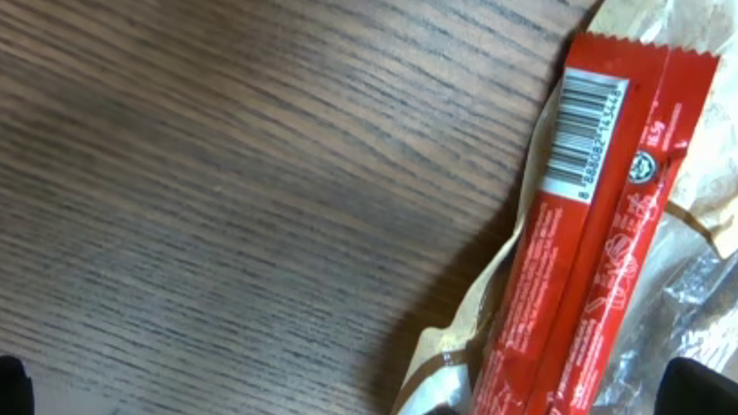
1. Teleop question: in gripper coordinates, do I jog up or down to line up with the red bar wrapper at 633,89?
up
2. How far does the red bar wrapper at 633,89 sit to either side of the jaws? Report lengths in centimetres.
7.4 centimetres right
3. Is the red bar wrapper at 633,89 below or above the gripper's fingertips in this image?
above
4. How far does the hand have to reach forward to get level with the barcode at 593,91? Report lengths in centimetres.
7.4 centimetres
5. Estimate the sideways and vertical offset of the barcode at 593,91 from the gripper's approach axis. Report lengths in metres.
0.066 metres right, then 0.027 metres up
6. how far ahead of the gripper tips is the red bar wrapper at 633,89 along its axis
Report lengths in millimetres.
70 millimetres
